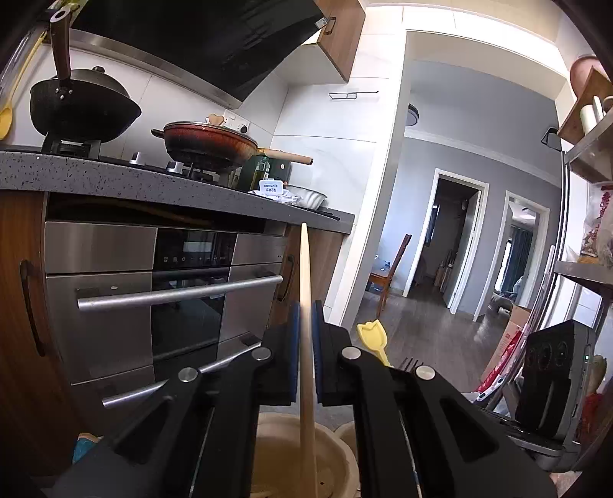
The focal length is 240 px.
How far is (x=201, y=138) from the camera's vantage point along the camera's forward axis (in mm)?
554

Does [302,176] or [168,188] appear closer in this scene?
[168,188]

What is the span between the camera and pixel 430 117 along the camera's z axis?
269.7cm

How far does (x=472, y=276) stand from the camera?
2911 mm

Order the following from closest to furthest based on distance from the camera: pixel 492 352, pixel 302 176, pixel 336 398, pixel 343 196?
pixel 336 398 → pixel 343 196 → pixel 302 176 → pixel 492 352

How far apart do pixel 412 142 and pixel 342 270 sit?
126.79 inches

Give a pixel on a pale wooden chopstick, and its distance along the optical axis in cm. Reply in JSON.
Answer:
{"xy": [305, 268], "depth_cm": 15.3}

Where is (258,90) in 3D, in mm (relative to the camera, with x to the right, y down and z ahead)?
(-244, -870, 1044)

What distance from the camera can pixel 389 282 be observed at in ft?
7.35

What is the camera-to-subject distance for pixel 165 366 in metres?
0.41

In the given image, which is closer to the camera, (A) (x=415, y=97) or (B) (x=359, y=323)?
(B) (x=359, y=323)

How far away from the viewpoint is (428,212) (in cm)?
318.8

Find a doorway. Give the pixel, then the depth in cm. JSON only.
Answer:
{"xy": [452, 238], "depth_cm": 406.1}

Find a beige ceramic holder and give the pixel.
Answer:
(280, 448)

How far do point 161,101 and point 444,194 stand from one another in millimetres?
4635

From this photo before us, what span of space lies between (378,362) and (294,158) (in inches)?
31.65

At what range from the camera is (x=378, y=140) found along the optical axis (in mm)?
962

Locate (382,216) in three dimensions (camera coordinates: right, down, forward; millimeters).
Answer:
(397, -174, 1135)

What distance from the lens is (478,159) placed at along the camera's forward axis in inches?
107.74

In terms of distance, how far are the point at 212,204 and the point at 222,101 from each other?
78.5cm
